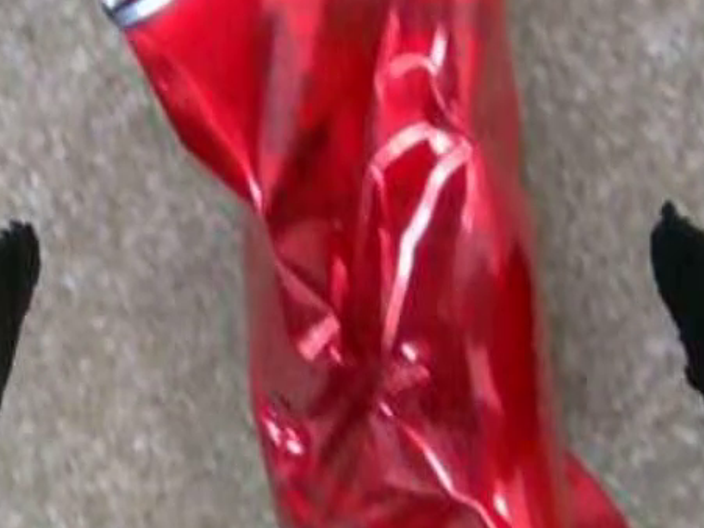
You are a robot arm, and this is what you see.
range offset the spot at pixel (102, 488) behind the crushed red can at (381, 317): 5.7 cm.
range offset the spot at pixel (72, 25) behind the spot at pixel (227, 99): 5.2 cm.
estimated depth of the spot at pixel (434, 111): 9.7 cm.
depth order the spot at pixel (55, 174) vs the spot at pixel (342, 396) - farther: The spot at pixel (55, 174).
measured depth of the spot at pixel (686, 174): 15.0 cm.
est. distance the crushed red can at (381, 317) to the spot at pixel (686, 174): 7.9 cm.
